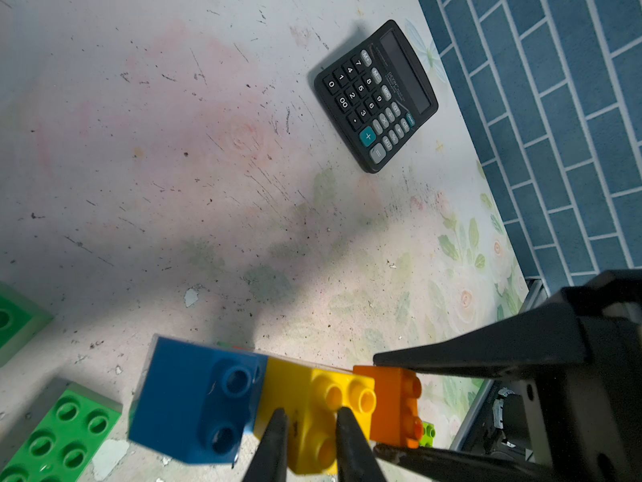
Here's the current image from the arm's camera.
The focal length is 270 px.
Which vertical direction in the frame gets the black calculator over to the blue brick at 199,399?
down
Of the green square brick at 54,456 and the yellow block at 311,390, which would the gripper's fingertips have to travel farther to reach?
the green square brick
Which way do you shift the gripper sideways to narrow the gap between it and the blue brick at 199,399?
left
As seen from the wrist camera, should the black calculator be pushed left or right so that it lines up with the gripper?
left
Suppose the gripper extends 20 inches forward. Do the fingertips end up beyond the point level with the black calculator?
yep
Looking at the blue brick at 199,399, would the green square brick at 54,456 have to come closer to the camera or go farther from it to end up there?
closer
